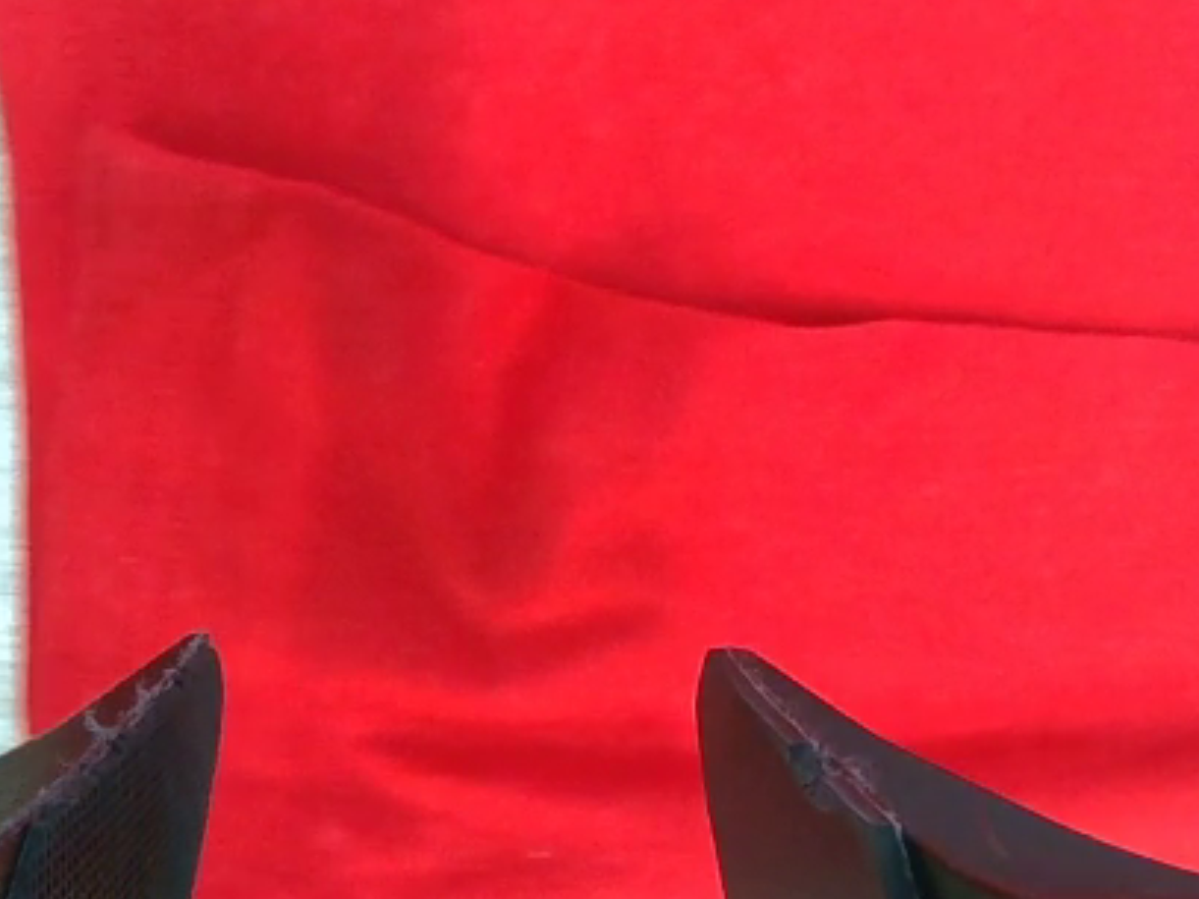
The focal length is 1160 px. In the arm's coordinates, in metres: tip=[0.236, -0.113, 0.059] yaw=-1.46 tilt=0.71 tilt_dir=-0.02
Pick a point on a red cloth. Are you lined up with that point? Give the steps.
Red cloth: at (593, 254)
Going straight down, the gripper lands at: (439, 591)
Offset right in the image ≈ 0.025 m
Offset up in the image ≈ 0.056 m
Image right, in the arm's axes = (cos(yaw), sin(yaw)) = (cos(-1.46), sin(-1.46)) = (0.111, -0.994)
Image up, in the arm's axes = (-sin(yaw), cos(yaw)) = (0.994, 0.111)
Move = offset right × image right + offset up × image up = 0.025 × (0.111, -0.994) + 0.056 × (0.994, 0.111) = (0.058, -0.019) m
Goal = tip + move = (0.236, -0.113) + (0.058, -0.019) = (0.294, -0.132) m
Distance to move = √(0.058² + (-0.019)²) = 0.061 m
Lined up (within 0.02 m)? 0.061 ≥ 0.02, so no
